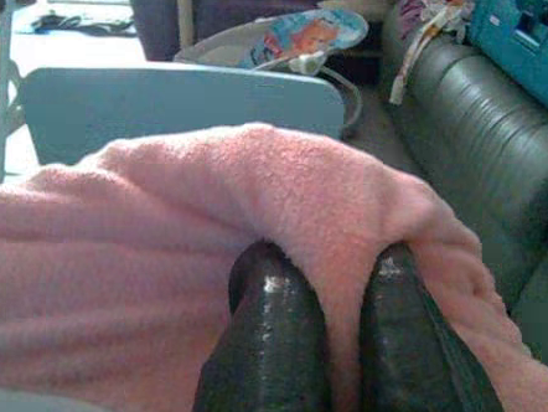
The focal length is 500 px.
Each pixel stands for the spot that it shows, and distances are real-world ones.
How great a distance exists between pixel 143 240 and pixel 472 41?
1313 mm

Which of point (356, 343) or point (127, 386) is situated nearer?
point (356, 343)

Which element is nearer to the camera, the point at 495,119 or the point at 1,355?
the point at 1,355

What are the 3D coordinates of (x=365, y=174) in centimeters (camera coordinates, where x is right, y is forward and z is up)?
(1.6, 9.0, 0.6)

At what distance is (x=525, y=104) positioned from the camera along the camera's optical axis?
0.984 m

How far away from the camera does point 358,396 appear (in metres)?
0.068

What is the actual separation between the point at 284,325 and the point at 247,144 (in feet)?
0.142

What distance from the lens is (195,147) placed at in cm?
10.4

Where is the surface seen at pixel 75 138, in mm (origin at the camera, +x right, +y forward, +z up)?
(-221, 566, 75)

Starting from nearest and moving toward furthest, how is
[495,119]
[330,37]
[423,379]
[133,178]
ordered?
[423,379] → [133,178] → [495,119] → [330,37]

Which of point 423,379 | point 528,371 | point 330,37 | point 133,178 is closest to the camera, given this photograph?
point 423,379

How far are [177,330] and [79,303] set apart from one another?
19 mm

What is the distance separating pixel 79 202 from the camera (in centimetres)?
10.4

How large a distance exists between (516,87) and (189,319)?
3.638 feet

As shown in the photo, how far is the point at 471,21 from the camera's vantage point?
4.052ft

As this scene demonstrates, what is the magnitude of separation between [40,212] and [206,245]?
0.034m

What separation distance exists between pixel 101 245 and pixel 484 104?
109.8 cm

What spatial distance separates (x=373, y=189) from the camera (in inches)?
3.48

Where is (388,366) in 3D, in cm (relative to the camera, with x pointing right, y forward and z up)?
(1.4, 6.1, -2.0)

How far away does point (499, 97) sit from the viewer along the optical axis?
3.416 ft

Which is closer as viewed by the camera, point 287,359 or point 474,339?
point 287,359

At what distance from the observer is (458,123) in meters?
1.129

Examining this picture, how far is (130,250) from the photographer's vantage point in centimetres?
10.2
